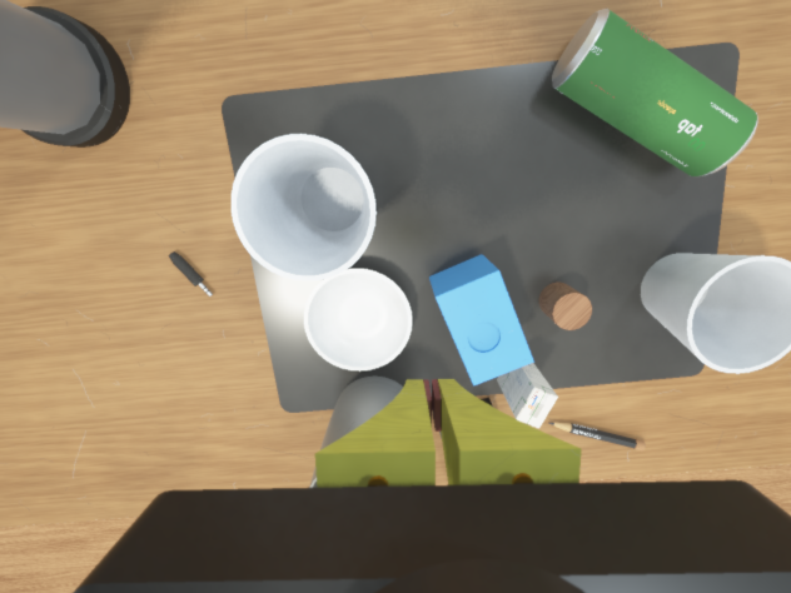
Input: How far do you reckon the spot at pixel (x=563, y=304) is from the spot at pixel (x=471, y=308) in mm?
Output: About 83 mm.
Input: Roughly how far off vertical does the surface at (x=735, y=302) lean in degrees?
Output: About 9 deg.
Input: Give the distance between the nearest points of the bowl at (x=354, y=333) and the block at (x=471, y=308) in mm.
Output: About 23 mm.
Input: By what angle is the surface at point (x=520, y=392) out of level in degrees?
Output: About 90 deg.
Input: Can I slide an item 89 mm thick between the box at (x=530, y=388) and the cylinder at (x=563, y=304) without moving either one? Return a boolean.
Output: False
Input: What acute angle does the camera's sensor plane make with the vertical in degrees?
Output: About 74 deg.
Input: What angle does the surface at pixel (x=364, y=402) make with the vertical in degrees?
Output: About 2 deg.
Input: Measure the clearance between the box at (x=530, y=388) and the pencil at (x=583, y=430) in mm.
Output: About 48 mm.
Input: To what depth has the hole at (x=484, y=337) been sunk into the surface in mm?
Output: About 3 mm.
